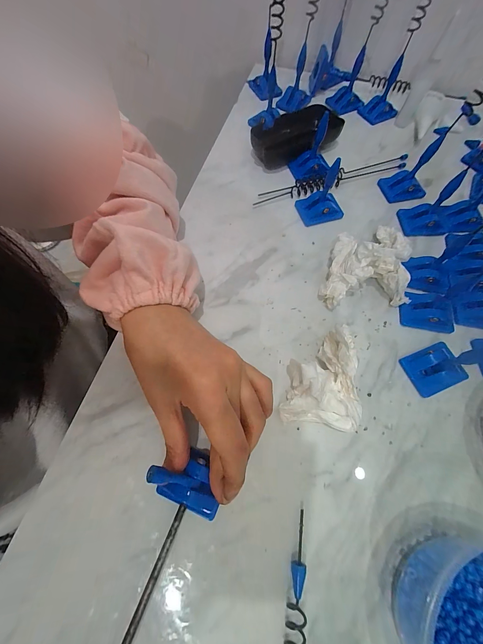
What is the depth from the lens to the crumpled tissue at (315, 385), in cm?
19.4
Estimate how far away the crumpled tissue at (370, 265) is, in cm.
23.2
